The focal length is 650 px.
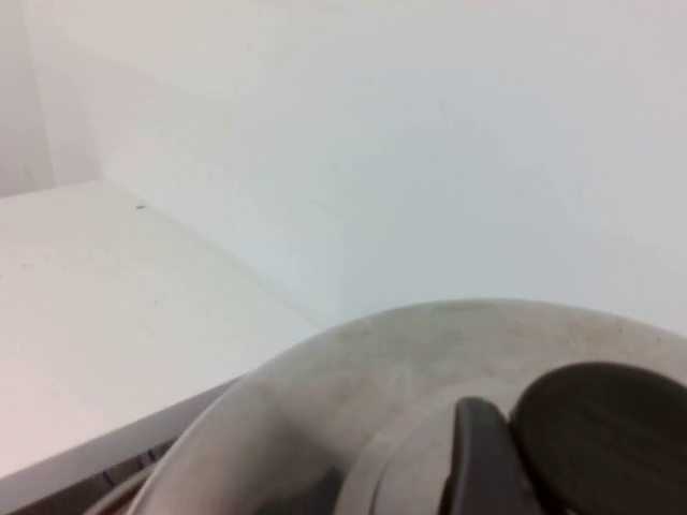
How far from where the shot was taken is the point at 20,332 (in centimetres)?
65.6

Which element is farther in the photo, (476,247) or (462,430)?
(476,247)

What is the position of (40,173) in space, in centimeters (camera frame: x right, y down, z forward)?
(-57.5, -18.8, 125.5)

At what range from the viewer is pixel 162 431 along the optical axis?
1.853 feet

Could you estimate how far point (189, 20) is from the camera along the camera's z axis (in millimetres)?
716

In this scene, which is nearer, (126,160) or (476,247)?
(476,247)

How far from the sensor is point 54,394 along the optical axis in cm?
56.7

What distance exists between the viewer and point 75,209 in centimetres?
97.0

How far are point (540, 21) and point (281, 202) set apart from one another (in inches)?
13.47

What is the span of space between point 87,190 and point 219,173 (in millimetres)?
394

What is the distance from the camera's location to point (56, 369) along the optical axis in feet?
1.97

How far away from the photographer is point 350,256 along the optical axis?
0.61 m

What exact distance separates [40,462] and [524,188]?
0.41 metres

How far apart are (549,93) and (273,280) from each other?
0.41m

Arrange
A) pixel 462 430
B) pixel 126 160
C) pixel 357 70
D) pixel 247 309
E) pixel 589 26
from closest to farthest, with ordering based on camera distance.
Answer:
pixel 462 430
pixel 589 26
pixel 357 70
pixel 247 309
pixel 126 160

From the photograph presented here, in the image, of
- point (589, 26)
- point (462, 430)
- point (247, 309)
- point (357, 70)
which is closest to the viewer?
point (462, 430)

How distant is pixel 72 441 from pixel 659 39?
490mm

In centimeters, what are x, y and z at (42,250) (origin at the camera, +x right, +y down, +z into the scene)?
(-38.1, -2.7, 83.6)

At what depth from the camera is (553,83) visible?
40.1cm

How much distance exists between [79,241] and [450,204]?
0.57 meters

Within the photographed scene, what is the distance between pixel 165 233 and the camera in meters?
0.90

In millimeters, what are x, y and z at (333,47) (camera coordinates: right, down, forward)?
(-7, -187, 547)
